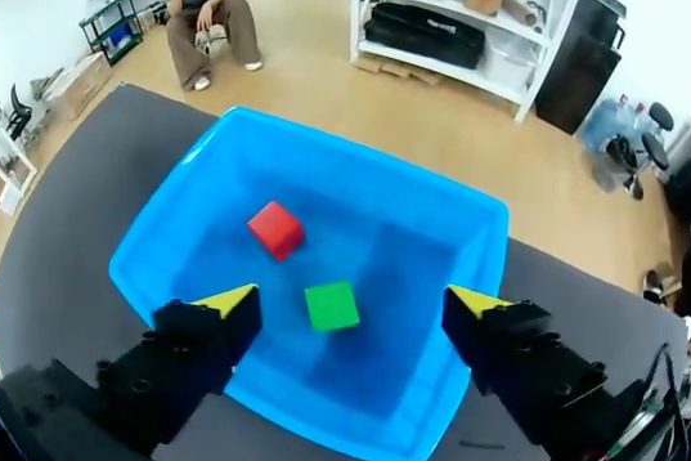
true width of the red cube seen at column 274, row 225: 0.037 m.
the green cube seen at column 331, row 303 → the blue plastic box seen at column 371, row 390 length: 0.075 m.
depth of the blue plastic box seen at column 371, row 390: 0.157 m.
